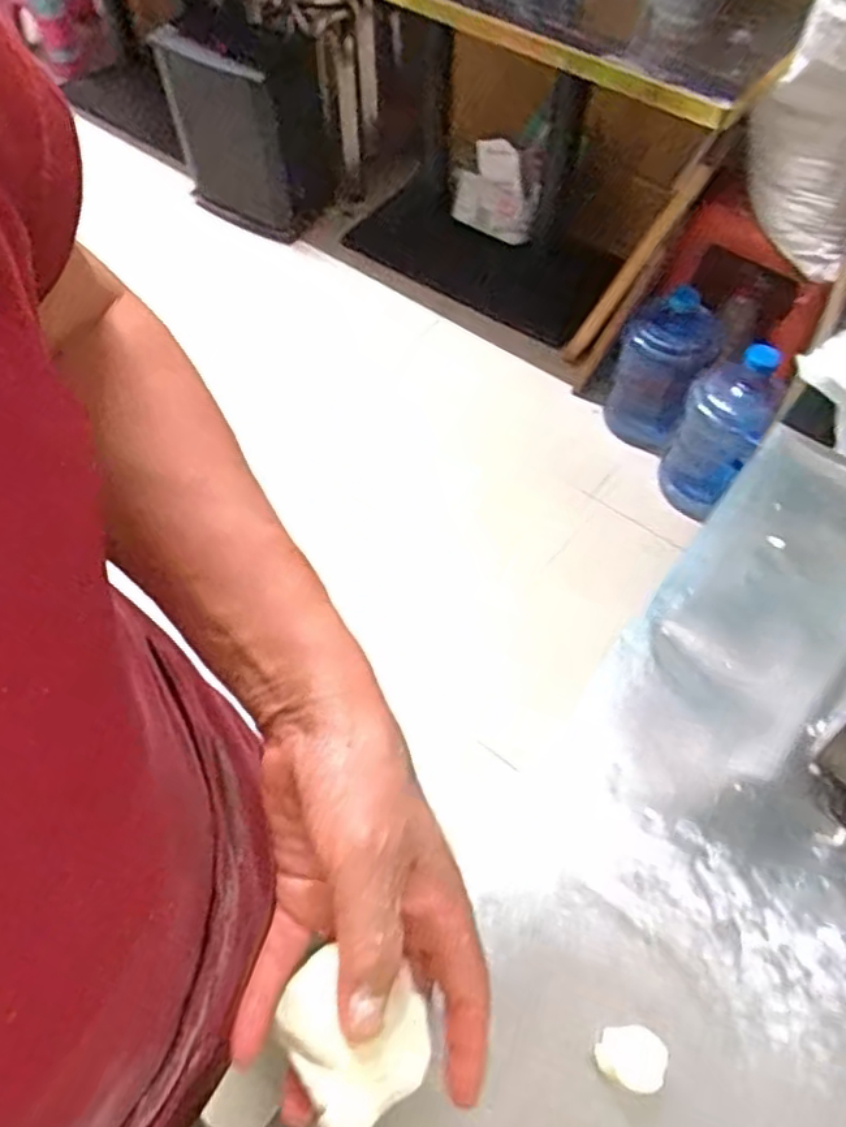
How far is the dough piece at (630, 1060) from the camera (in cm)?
49.3
